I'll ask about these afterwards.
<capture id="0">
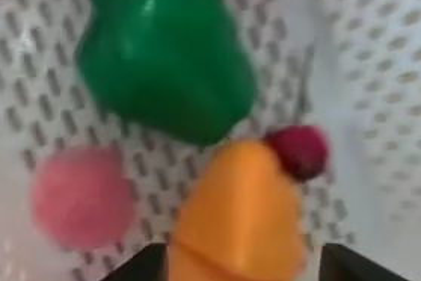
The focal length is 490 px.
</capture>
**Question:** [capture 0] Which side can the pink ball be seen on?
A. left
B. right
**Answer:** A. left

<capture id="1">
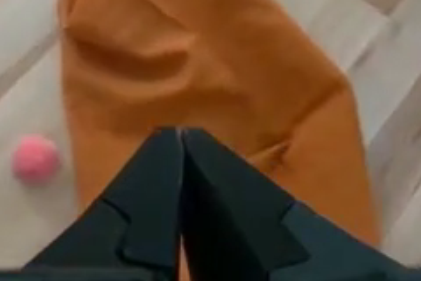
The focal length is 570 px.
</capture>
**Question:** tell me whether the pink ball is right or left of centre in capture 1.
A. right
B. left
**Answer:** B. left

